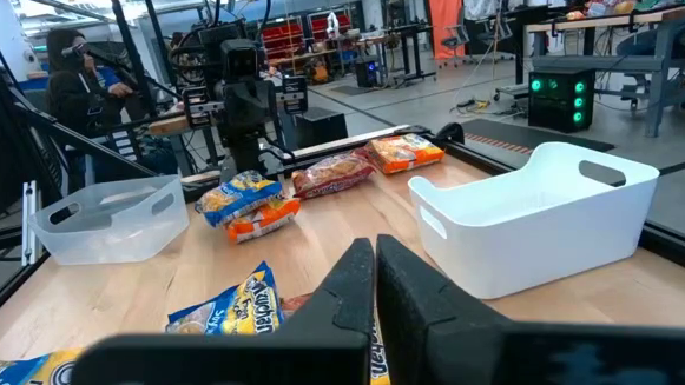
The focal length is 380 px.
Input: What's the z-distance of the spot at 51,211 from the camera (cm)?
Output: About 58.7 centimeters.
Input: For this photo, is the spot at 618,53 or the spot at 474,160 closer to the camera?
Output: The spot at 474,160.
Input: Is the spot at 278,24 less than 300 centimeters away from where the picture was taken? Write 1 for yes and 0 for no.
Output: 0
